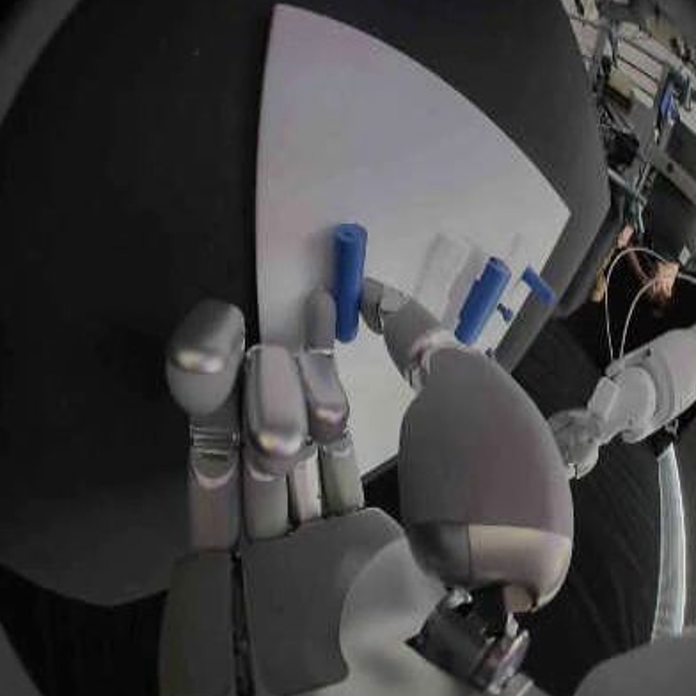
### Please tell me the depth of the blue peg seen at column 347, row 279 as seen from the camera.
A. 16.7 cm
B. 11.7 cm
B.

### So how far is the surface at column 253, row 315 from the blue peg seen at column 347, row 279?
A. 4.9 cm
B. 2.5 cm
A.

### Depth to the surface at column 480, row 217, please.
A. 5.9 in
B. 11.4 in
A.

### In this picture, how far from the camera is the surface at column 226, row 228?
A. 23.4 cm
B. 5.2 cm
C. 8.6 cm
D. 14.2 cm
C.

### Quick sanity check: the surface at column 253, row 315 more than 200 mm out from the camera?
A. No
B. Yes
A.

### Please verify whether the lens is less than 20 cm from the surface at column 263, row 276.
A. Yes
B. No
A.

